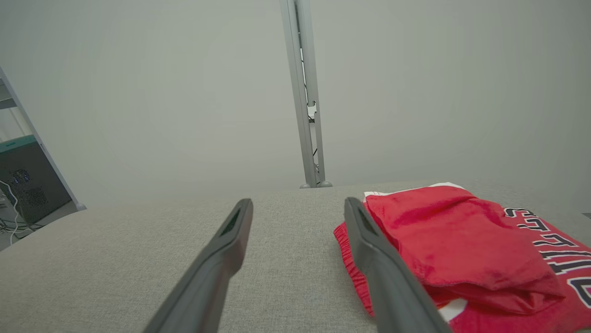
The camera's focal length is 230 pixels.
Measured from the camera, is the surface at 294,303 farther than the surface at 395,169?
Answer: no
Measured from the camera, is the surface at 155,107 farther than the surface at 539,217?
Answer: yes
Measured from the camera, is the surface at 60,142 farther than the surface at 329,15?
Answer: yes
please estimate depth for the surface at 310,85
Tell me briefly.
Answer: Its depth is about 66 centimetres.
What's the distance between the surface at 60,142 and the surface at 294,303? Tell me briefly.
Answer: My estimate is 108 centimetres.
